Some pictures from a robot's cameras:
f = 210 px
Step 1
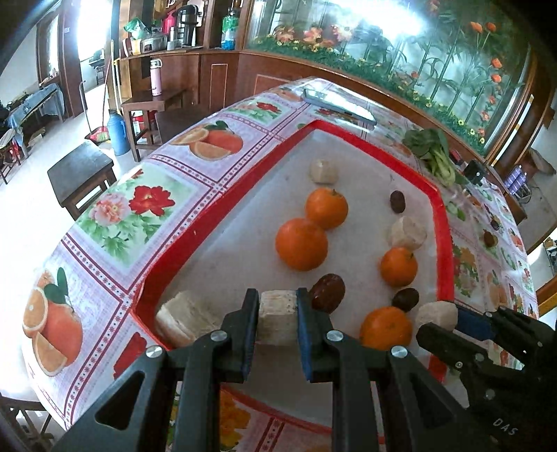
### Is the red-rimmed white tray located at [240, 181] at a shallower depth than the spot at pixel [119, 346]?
no

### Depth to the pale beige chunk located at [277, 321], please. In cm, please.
I'd say 10.0 cm.

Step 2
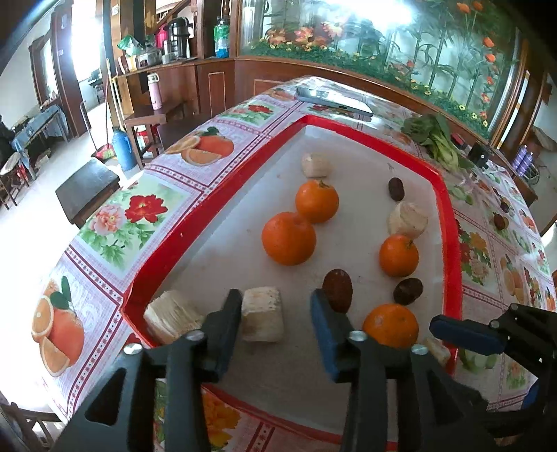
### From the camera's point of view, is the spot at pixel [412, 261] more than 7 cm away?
yes

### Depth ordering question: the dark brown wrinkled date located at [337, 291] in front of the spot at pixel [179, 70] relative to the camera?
yes

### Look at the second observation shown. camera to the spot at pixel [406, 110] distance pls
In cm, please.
It's 44.2 cm away.

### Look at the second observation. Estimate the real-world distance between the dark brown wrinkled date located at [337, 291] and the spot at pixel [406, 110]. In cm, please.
That's roughly 61.4 cm.

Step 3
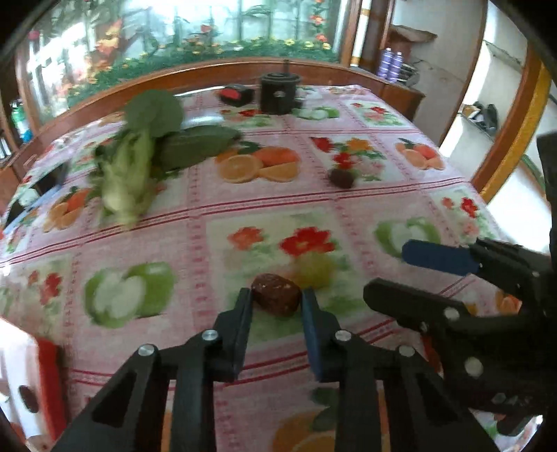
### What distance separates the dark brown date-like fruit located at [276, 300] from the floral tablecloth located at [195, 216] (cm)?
~9.4 cm

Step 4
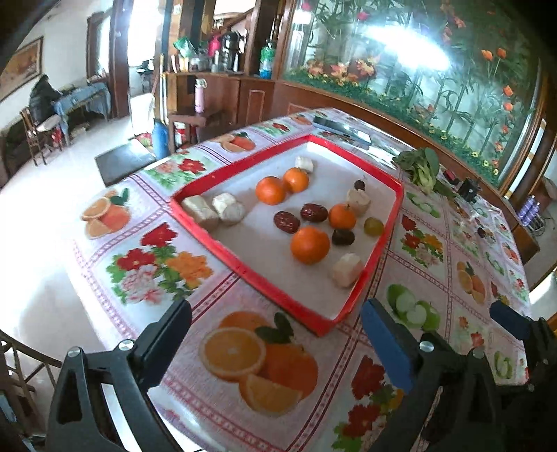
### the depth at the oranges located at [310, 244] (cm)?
I'd say 19.0 cm.

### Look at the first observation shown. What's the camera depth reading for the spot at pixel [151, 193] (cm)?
The camera is 16.0 cm from the spot at pixel [151, 193].

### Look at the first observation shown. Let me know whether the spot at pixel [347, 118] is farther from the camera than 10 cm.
yes

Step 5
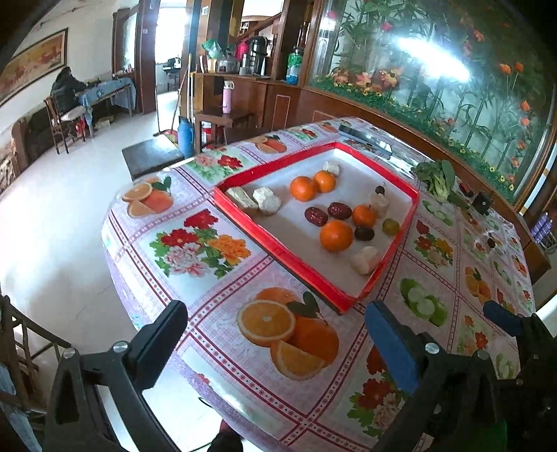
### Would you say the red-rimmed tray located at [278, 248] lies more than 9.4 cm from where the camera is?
yes

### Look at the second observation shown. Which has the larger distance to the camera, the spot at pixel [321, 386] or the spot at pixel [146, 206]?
The spot at pixel [146, 206] sits farther back.

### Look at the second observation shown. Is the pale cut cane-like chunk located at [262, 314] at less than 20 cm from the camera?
yes

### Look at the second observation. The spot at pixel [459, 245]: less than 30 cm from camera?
yes

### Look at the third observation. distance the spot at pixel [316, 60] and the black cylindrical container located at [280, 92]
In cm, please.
About 98.9 cm.

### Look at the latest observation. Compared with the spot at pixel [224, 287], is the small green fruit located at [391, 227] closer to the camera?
no

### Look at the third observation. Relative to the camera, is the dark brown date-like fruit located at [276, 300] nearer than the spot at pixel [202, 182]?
yes

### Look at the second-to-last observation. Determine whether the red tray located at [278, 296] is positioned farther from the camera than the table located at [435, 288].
no

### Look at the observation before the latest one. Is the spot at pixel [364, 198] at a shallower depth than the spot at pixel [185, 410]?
no

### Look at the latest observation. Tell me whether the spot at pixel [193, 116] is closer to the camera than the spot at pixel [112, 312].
no

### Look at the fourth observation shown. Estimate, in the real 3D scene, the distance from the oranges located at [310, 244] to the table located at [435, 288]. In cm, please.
It comes to 18.6 cm.

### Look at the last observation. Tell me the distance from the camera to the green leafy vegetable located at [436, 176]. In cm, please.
Looks like 39.3 cm.

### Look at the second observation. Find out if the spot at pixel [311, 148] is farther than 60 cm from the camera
no

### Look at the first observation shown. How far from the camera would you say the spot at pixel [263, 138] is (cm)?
It's about 24.2 cm away.

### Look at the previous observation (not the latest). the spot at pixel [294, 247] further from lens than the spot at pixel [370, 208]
no

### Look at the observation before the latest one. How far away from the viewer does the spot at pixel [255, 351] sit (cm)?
Its depth is about 14.4 cm.

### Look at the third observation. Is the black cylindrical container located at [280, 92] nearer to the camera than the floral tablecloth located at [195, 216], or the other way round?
That would be the floral tablecloth.

